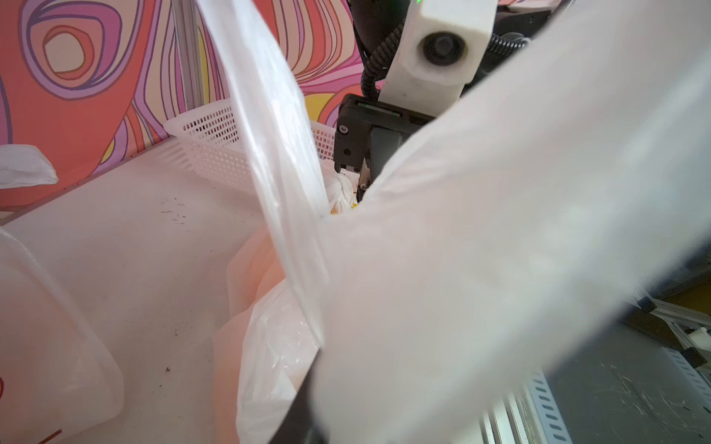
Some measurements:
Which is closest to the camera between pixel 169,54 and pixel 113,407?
pixel 113,407
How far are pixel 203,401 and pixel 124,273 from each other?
21.1 cm
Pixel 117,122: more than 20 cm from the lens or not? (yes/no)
yes
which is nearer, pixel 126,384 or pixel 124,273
pixel 126,384
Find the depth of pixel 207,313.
33.5 cm
